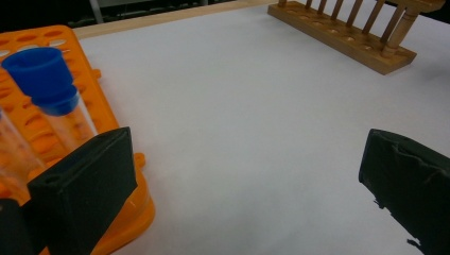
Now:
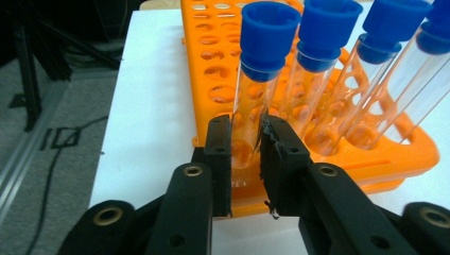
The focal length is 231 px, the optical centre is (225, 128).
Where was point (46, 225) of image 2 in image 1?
out of view
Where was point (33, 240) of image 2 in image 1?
out of view
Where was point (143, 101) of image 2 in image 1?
out of view
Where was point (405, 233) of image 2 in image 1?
on the gripper
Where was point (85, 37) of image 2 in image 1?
out of view
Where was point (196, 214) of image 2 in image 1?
on the gripper
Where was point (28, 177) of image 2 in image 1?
out of view
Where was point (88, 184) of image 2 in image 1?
out of view
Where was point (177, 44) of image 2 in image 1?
out of view
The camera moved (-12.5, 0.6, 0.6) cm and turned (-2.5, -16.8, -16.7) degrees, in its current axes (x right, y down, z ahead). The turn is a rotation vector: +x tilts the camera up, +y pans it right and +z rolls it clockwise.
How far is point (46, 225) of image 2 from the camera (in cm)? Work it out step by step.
Same point in image 1: out of view, so can't triangulate
Estimated depth: about 73.3 cm
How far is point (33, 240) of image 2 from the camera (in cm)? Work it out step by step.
Same point in image 1: out of view, so can't triangulate
Estimated depth: about 70.3 cm
